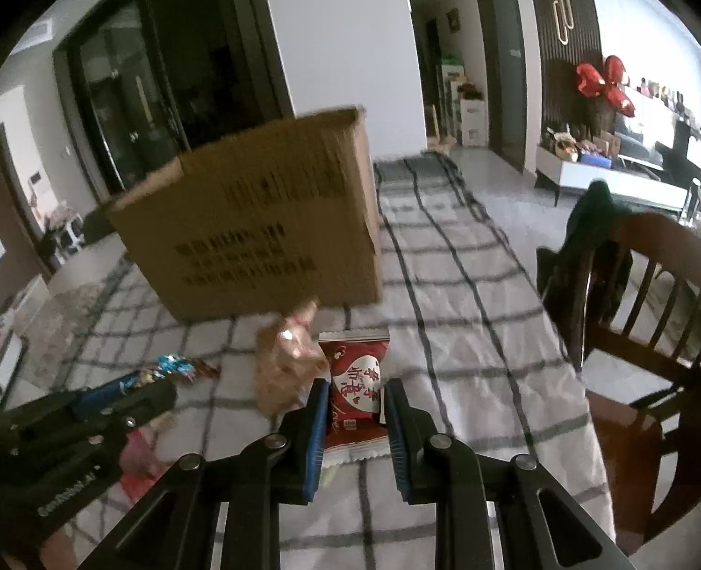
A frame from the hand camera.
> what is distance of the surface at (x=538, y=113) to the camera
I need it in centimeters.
Close to 164.6 centimeters.
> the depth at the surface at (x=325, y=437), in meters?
It's about 0.094 meters away.
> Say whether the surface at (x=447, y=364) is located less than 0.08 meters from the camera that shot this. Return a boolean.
false
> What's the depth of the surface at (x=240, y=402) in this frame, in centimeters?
The surface at (x=240, y=402) sits about 19.9 centimeters away.
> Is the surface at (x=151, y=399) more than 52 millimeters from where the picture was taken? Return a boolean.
true
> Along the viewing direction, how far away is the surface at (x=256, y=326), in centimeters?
25.8 centimeters, roughly.
